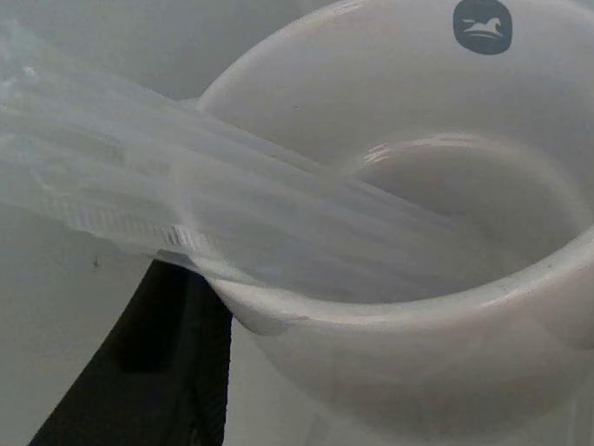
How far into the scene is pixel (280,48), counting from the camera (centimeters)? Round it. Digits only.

12

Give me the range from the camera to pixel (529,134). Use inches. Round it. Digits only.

5

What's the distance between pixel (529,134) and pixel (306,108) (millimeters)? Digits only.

50

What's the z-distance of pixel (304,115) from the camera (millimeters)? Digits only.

126

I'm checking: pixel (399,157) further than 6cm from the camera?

yep

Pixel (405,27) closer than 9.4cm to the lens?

nope

